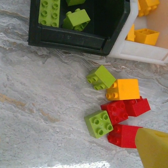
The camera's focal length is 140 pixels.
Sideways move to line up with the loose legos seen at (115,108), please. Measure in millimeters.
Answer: 76 millimeters right
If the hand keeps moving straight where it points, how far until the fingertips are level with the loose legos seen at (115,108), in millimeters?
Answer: Roughly 106 millimeters
